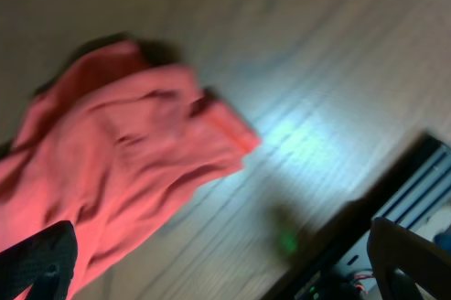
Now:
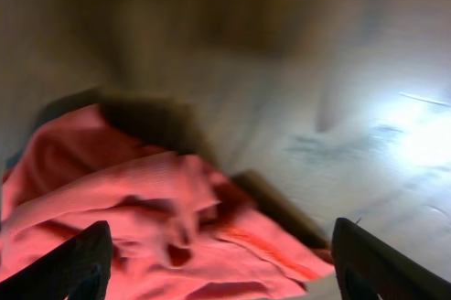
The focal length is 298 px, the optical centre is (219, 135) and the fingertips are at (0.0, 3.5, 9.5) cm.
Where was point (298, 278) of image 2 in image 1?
[241, 150]
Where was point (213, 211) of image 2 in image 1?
[197, 106]
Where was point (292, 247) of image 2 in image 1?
[237, 128]
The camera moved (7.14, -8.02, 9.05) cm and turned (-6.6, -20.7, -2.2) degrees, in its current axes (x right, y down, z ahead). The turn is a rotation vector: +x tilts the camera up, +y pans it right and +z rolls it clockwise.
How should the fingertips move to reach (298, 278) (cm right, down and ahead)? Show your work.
In image 1: (241, 150)
Lens distortion: small
Corrected for the turn = (241, 150) rotated by (6.6, 20.7, 2.2) degrees = (358, 118)
Disparity in y = 118 − 278 = -160 px
Pixels from centre = 118 − 135 = -17 px
Depth = (focal length × move down − pixels from centre × move ahead) ÷ disparity = (298 × (-8.02) − (-17) × 9.05) ÷ (-160) = (-2389.96 − (-153.85)) ÷ (-160) = -2236.11 ÷ (-160) = 14.0 cm
Right of the camera = (x − centre x) × depth ÷ focal length = (298 − 219) × 14.0 ÷ 298 = 3.7 cm
Down from the camera = (y − centre y) × depth ÷ focal length = (278 − 135) × 14.0 ÷ 298 = 6.7 cm
Offset = (right, down, depth) − fingertips = (3.7, 6.7, 14.0) − (0.0, 3.5, 9.5) = (3.7, 3.2, 4.5) cm
Is that point where the fingertips would close? no
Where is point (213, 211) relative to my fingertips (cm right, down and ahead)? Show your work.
In image 1: (197, 106)
Lens distortion: small
Corrected for the turn = (197, 106) rotated by (6.6, 20.7, 2.2) degrees = (310, 70)
Disparity in y = 70 − 211 = -141 px
Pixels from centre = 70 − 135 = -65 px
Depth = (focal length × move down − pixels from centre × move ahead) ÷ disparity = (298 × (-8.02) − (-65) × 9.05) ÷ (-141) = (-2389.96 − (-588.25)) ÷ (-141) = -1801.71 ÷ (-141) = 12.8 cm
Right of the camera = (x − centre x) × depth ÷ focal length = (213 − 219) × 12.8 ÷ 298 = -0.3 cm
Down from the camera = (y − centre y) × depth ÷ focal length = (211 − 135) × 12.8 ÷ 298 = 3.3 cm
Offset = (right, down, depth) − fingertips = (-0.3, 3.3, 12.8) − (0.0, 3.5, 9.5) = (-0.3, -0.2, 3.3) cm
Is that point where the fingertips would close? no
